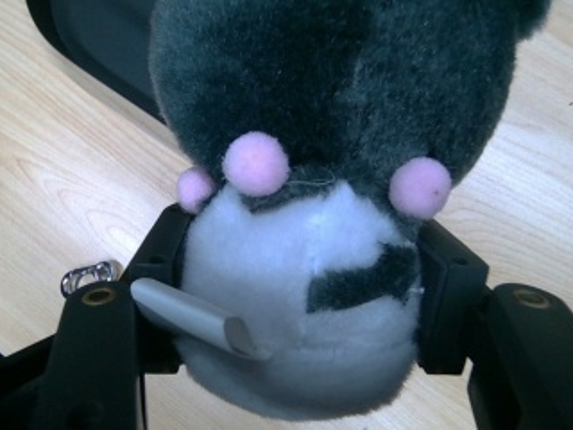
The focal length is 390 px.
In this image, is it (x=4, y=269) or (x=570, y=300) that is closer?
(x=570, y=300)

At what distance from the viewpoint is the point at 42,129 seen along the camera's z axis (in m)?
0.30

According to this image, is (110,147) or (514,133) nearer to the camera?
(514,133)

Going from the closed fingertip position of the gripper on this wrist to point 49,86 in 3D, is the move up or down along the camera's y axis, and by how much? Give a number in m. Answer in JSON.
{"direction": "up", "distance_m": 0.109}

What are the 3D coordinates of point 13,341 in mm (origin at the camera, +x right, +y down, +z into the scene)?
(-221, 102, 297)

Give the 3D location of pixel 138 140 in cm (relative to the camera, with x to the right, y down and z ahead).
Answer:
(-11.3, -5.7, 29.0)

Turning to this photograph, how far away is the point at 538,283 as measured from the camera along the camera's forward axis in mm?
269

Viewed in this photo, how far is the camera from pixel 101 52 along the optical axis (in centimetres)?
29.3

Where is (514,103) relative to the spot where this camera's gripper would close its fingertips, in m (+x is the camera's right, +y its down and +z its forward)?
(0.152, -0.082, 0.159)

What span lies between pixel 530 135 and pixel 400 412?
0.21 m

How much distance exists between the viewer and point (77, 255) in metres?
0.29

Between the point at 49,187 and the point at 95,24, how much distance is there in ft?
0.44

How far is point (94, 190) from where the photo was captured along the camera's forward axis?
11.53 inches

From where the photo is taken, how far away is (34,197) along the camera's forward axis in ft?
0.97

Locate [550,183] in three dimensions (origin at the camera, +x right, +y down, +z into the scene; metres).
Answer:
(0.174, -0.021, 0.270)

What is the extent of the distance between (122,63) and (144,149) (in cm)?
7.0

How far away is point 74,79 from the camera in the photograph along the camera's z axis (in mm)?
295

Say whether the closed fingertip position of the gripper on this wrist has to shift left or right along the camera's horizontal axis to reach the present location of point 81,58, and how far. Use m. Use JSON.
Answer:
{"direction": "left", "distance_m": 0.162}

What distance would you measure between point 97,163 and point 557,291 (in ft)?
1.11

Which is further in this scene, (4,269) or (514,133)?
(4,269)

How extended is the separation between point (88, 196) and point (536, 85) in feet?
1.08

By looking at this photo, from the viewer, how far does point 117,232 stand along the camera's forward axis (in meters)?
0.29

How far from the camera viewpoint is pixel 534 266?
26.9cm

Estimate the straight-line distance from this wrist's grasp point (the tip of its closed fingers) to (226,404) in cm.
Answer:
22.0

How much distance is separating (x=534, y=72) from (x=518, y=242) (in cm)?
11.4
